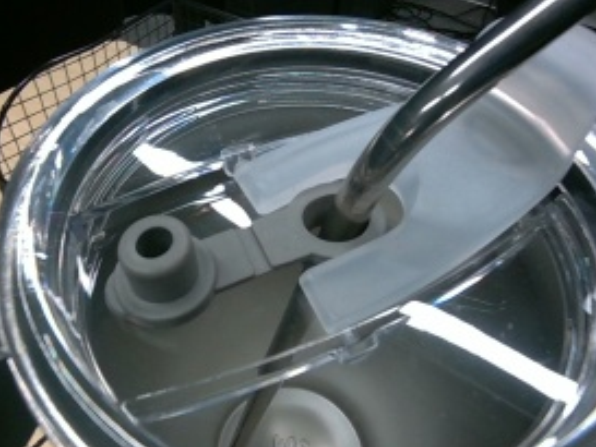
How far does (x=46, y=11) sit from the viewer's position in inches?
48.39

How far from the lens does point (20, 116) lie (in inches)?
20.93

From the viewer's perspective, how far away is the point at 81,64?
0.595m

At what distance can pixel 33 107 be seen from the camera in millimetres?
544

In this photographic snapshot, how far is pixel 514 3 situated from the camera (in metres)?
1.976

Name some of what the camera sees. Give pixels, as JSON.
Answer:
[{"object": "clear lid", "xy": [350, 234]}, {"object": "metal straw", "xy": [459, 83]}]

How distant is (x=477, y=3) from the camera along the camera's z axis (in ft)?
7.104

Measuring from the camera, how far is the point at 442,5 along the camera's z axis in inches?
88.36

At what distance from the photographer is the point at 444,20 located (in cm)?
218.3
